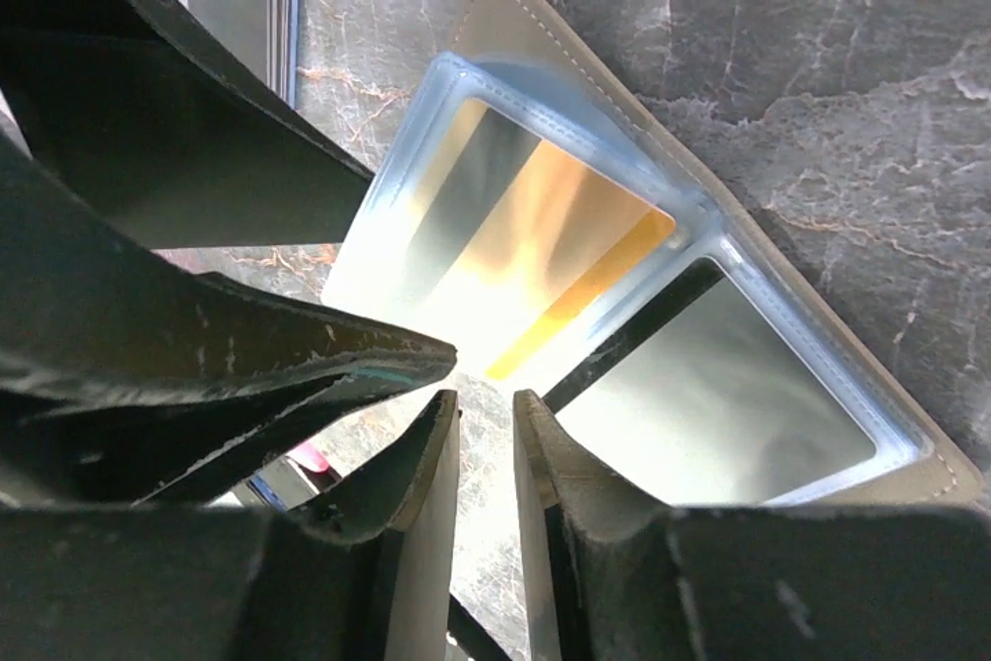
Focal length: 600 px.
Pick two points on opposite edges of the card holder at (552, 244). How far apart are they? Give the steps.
Physical size ≈ 13.8 cm
Edges: (400, 132), (974, 469)
Size in the image = √((974 - 400)² + (469 - 132)²) = 666 px
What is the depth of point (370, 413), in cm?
27.9
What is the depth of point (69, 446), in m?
0.084
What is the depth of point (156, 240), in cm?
13.6
